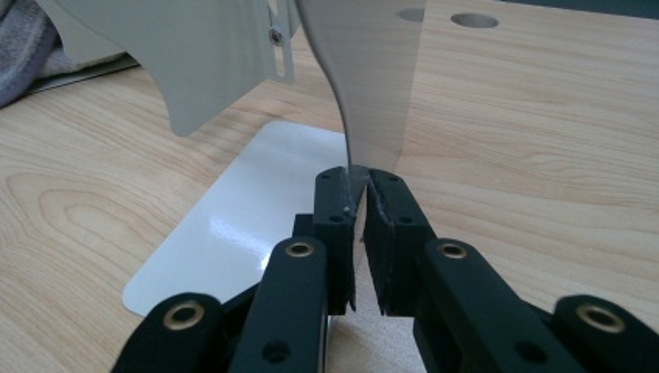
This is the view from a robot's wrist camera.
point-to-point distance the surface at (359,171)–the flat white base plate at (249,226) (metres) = 0.078
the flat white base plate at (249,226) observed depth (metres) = 0.160
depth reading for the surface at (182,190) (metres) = 0.178
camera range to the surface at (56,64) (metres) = 0.256
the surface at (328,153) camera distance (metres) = 0.200
